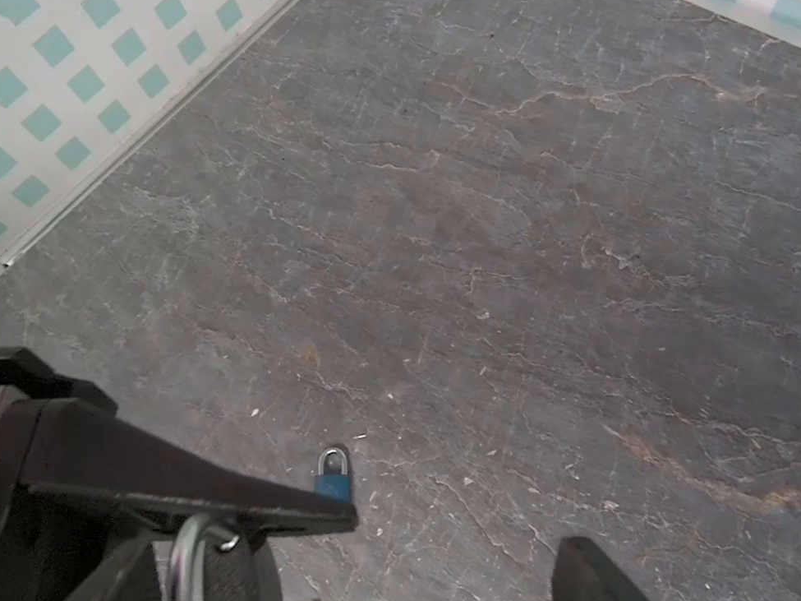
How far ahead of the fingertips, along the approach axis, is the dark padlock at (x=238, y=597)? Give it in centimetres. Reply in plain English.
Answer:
Counting only the direction the gripper points, the dark padlock at (x=238, y=597) is ahead of the jaw tips by 2.1 cm.
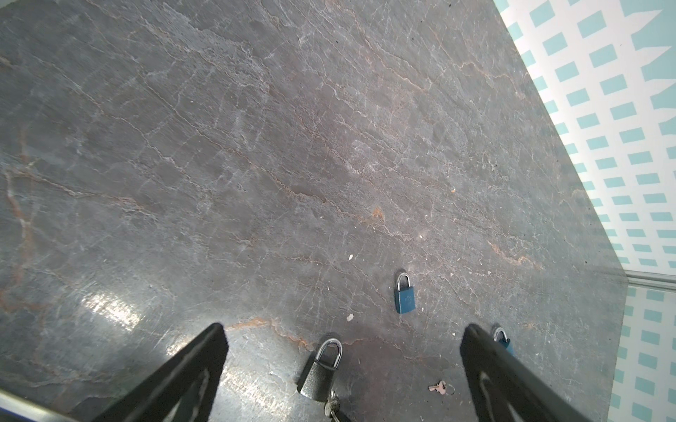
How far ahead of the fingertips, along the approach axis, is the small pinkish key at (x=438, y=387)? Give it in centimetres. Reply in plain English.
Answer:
Counting only the direction the gripper points, the small pinkish key at (x=438, y=387) is ahead of the jaw tips by 11.2 cm.
